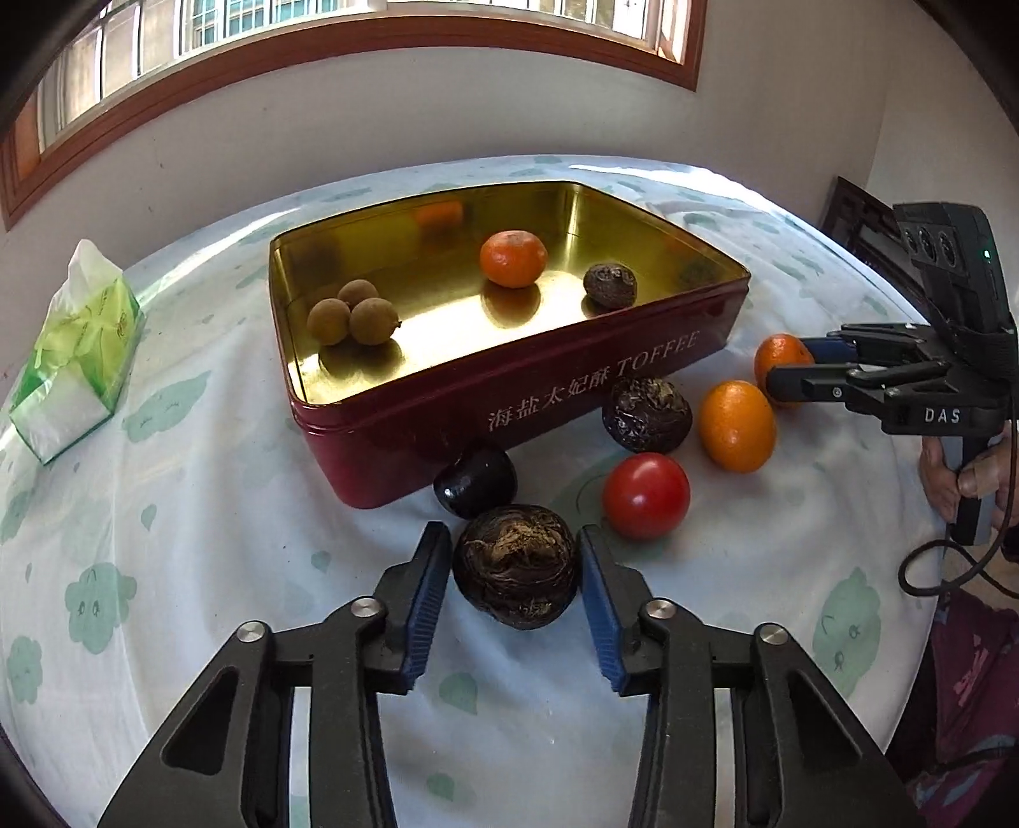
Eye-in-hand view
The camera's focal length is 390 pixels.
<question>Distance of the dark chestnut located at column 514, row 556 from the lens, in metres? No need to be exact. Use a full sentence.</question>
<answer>The camera sees the dark chestnut located at column 514, row 556 at a depth of 0.10 metres.</answer>
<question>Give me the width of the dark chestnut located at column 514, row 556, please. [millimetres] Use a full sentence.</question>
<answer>A grasp on the dark chestnut located at column 514, row 556 requires a jaw opening of about 37 millimetres.</answer>
